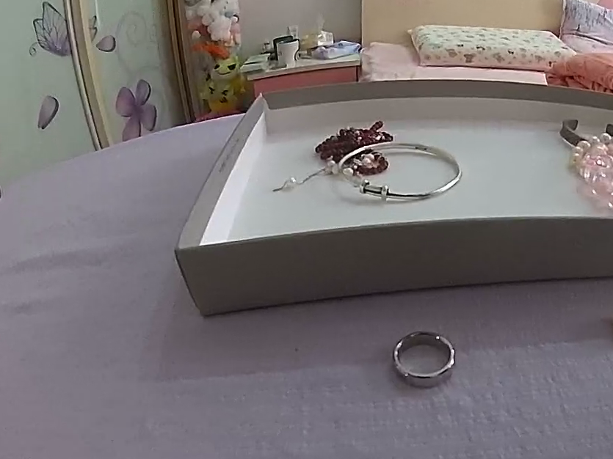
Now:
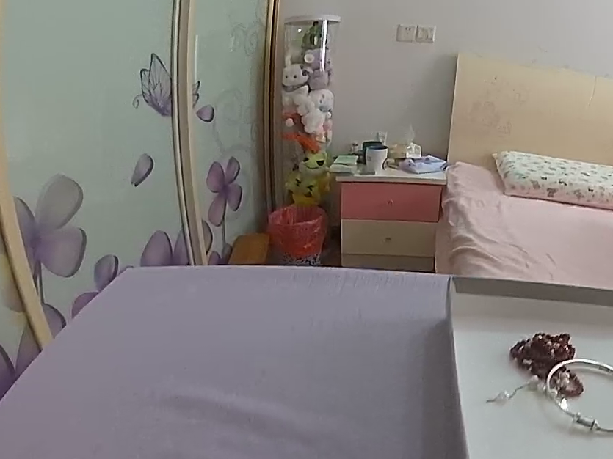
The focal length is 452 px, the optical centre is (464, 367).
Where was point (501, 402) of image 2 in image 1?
[289, 189]
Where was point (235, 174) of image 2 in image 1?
[146, 95]
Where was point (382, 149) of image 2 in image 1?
[293, 42]
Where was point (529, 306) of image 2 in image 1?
[351, 107]
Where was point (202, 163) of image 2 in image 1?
[109, 92]
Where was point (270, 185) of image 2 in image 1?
[187, 100]
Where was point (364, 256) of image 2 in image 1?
hidden
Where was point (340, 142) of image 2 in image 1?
[250, 45]
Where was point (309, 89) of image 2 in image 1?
out of view
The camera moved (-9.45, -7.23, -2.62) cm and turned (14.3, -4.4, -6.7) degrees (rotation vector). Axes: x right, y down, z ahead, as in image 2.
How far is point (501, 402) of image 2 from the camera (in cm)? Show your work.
In image 1: (289, 189)
Lens distortion: too large to triangulate
Estimated depth ≈ 28.0 cm
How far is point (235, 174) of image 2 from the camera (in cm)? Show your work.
In image 1: (146, 95)
Lens distortion: too large to triangulate
Estimated depth ≈ 155.4 cm
